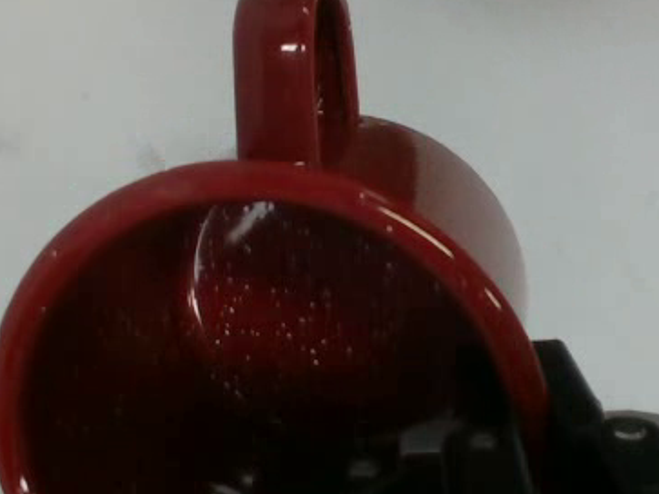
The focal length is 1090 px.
Operator: Q: distance between the spot at [175, 6] and the spot at [630, 222]? Give it in meters.
Robot: About 0.174 metres apart.
Operator: Find the depth of the spot at [487, 307]. Give it in meters.
Robot: Its depth is about 0.165 metres.
Operator: Give me the range from the camera to the spot at [175, 6]. Give it in meters.
Robot: About 0.387 metres from the camera.
Operator: Please compare the spot at [581, 128] and the spot at [66, 55] and say which is nearer to the camera.
Robot: The spot at [581, 128].
Operator: Please report the distance between the lens and the spot at [630, 222]. Give it in meters.
Robot: Depth: 0.320 metres.
Operator: Depth estimate for the spot at [585, 253], please. Give it in meters.
Robot: I'd say 0.321 metres.
Operator: Depth of the spot at [619, 173] from the viewer? Give it in meters.
Robot: Its depth is about 0.325 metres.
